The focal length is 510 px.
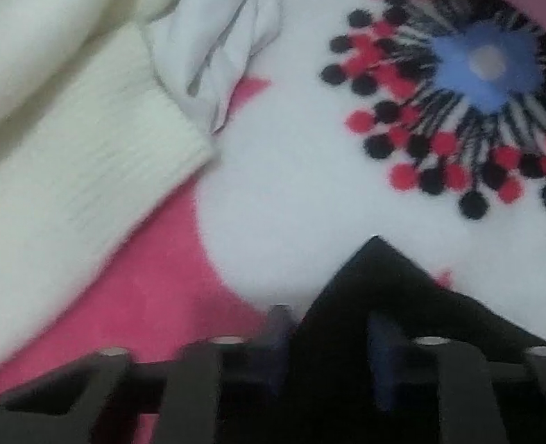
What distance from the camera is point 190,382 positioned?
0.083 m

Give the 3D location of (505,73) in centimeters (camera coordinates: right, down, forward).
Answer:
(8.6, -5.5, 17.5)

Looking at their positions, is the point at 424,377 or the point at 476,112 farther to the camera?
the point at 476,112

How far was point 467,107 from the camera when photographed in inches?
6.88

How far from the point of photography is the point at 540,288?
0.143m

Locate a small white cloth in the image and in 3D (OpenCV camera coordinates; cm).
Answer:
[230,38], at (-1.8, -7.3, 20.0)

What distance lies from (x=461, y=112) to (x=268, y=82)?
78mm

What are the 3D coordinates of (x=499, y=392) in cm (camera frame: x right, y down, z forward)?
(3.8, 2.9, 7.9)

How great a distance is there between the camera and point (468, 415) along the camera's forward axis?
69 mm

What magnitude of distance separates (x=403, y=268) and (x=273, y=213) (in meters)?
0.052

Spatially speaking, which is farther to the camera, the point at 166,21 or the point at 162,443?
the point at 166,21

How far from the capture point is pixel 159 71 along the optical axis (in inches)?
7.59

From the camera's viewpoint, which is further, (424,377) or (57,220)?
(57,220)

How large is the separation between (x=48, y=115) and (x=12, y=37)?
0.110ft

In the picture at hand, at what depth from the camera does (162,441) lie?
66 millimetres

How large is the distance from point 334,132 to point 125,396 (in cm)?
13.2

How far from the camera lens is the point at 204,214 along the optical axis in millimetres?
188

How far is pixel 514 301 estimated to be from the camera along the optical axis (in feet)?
0.476
